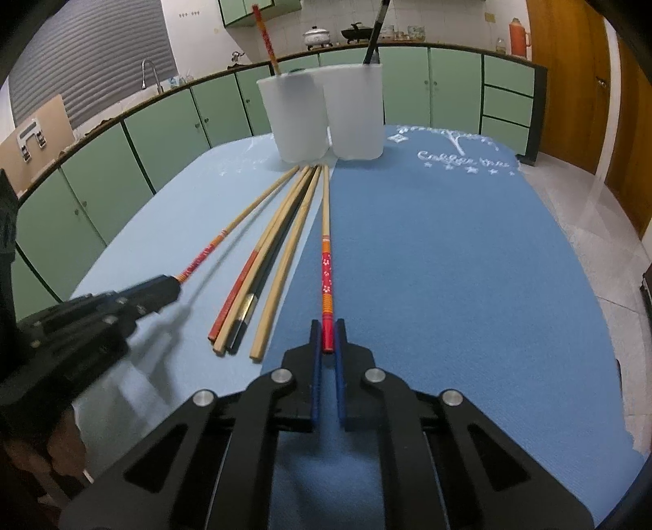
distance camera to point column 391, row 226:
19.7 cm
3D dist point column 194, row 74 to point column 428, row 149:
234.9 cm
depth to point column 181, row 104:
110.3 cm
